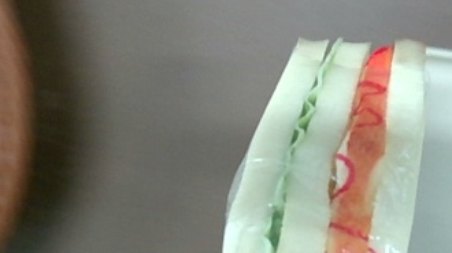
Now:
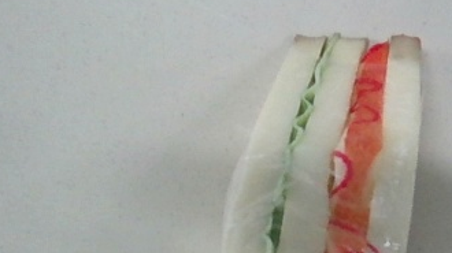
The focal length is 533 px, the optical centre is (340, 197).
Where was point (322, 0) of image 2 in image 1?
out of view
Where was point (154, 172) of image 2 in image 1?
out of view
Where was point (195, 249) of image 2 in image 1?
out of view
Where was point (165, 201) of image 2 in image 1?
out of view
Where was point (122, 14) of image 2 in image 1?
out of view
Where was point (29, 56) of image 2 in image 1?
out of view
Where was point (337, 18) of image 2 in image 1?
out of view
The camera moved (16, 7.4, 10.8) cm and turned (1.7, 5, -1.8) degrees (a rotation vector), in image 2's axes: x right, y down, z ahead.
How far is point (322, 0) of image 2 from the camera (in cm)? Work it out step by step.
Match in image 1: out of view, so can't triangulate
Depth ≈ 19.0 cm
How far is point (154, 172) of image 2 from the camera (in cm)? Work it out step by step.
Match in image 1: out of view, so can't triangulate
Depth ≈ 20.3 cm
